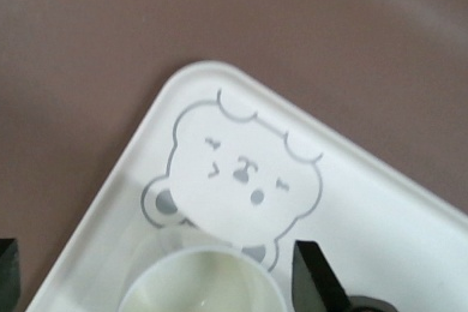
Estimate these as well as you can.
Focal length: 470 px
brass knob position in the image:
Brass knob not visible.
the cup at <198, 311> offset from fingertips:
Right: 1.8 centimetres, down: 7.6 centimetres, forward: 10.1 centimetres.
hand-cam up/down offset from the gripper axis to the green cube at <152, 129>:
Not in the image.
